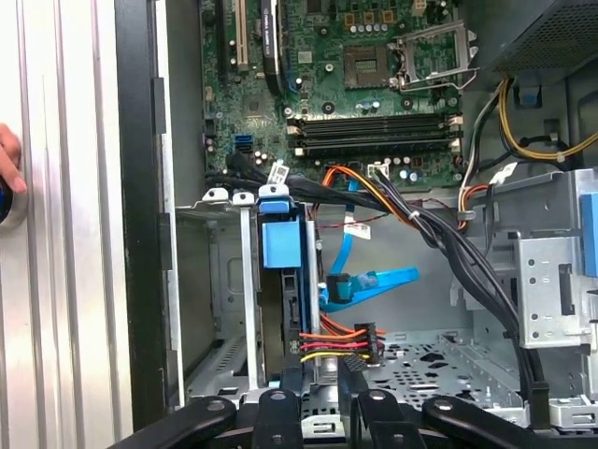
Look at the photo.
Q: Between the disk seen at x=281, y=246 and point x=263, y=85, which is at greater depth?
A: point x=263, y=85
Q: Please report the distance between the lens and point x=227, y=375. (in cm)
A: 24.8
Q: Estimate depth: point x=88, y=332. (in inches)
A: 15.0
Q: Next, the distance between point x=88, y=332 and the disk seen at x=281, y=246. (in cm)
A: 28.3
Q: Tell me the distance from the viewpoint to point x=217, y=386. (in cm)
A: 23.1
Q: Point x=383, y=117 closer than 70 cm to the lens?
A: yes
